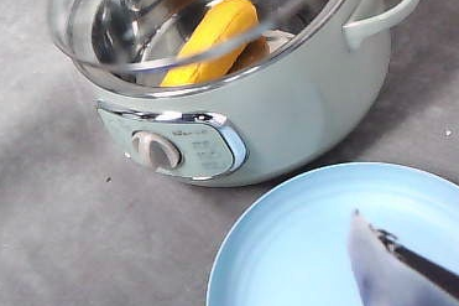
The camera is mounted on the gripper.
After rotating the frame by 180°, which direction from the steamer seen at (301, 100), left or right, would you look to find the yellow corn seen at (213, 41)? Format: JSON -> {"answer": "right"}
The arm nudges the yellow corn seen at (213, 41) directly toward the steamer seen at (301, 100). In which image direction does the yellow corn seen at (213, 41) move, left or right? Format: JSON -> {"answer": "right"}
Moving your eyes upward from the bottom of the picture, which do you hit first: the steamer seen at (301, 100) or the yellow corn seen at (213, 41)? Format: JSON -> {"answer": "the steamer"}
